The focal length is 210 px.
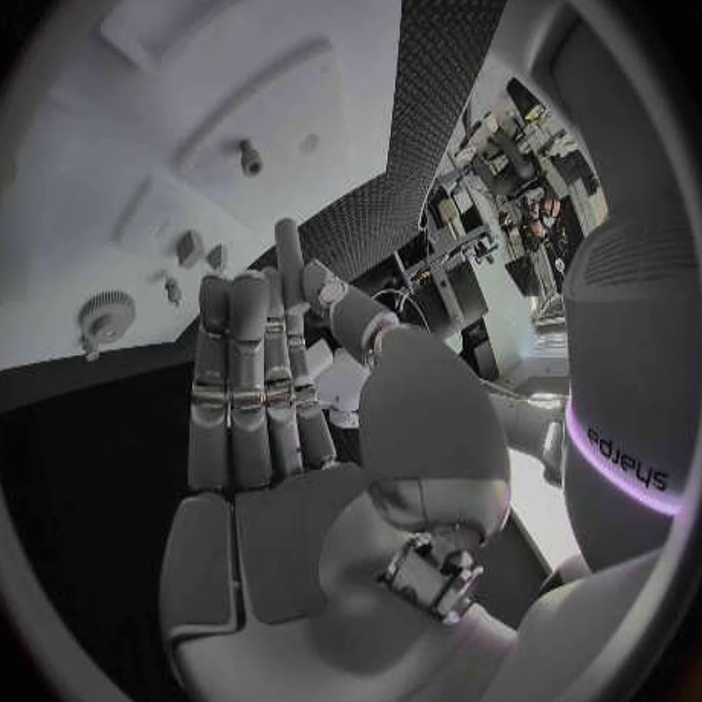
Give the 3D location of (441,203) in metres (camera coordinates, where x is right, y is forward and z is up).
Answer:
(0.600, 1.124, 0.759)

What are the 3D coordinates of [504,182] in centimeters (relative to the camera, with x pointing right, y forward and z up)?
(157.2, 146.1, 134.2)

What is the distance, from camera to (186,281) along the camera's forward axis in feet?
0.578

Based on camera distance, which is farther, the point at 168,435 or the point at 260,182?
the point at 168,435

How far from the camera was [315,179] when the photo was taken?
171 millimetres

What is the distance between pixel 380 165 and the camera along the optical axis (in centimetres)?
20.2

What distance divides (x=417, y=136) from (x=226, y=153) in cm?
20.7

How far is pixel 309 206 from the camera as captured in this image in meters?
0.208

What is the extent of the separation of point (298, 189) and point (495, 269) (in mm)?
3204

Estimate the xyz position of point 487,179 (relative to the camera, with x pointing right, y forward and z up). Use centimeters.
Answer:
(139.9, 151.9, 136.6)

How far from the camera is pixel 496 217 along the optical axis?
218.3cm

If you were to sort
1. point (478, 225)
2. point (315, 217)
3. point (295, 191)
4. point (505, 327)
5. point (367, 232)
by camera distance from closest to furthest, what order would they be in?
point (295, 191) < point (315, 217) < point (367, 232) < point (478, 225) < point (505, 327)

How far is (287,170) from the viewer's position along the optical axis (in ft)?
0.462

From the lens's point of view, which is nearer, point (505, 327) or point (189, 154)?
point (189, 154)

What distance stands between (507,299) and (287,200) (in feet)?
10.960

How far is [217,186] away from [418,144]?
0.230m

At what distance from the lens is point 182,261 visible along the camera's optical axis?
126mm

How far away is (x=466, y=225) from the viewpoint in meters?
1.291

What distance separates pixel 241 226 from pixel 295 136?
9.2cm

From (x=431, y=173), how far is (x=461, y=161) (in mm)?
2122

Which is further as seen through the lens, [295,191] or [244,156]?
[295,191]

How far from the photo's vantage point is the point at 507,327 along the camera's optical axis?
2573mm

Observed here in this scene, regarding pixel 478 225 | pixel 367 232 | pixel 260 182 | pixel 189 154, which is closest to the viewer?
pixel 189 154
